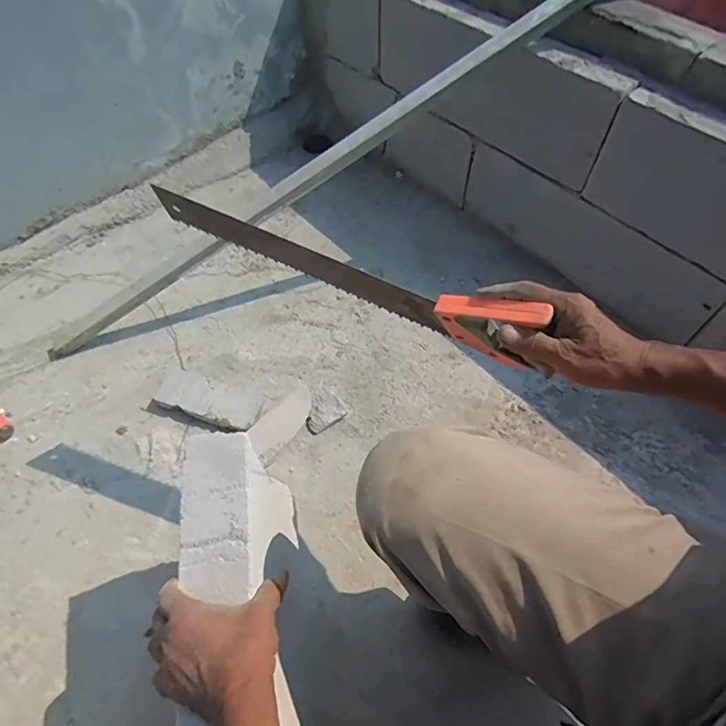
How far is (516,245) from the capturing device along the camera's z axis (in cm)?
113.7

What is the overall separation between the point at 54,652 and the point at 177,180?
1070 millimetres

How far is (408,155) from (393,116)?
37.7 centimetres

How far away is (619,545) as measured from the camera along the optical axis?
37.8 cm

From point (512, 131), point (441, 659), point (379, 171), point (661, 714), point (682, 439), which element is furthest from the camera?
point (379, 171)

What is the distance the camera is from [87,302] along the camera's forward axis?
3.501 ft

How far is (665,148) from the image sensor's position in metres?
0.788

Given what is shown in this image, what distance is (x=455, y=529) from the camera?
376 mm

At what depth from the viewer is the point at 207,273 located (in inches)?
44.27

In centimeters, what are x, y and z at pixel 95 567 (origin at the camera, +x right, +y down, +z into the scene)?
(-42.3, 32.4, 76.2)

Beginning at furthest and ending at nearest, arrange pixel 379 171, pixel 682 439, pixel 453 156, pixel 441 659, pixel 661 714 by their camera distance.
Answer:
pixel 379 171 → pixel 453 156 → pixel 682 439 → pixel 441 659 → pixel 661 714

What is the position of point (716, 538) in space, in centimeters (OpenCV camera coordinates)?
(30.8, 15.3, 42.2)

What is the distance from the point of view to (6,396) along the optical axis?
3.044ft

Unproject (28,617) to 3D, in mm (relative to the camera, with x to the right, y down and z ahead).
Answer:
(-502, 382, 724)

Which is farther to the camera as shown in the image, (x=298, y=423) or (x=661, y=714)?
(x=298, y=423)

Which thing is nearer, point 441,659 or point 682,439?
point 441,659

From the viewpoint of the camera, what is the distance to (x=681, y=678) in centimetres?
36.4

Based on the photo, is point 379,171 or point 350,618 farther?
point 379,171

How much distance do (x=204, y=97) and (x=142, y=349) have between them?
2.221 feet

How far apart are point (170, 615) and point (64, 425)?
62.0cm

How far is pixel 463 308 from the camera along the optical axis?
0.486 metres

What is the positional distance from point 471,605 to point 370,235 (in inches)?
37.33

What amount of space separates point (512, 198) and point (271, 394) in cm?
68.6
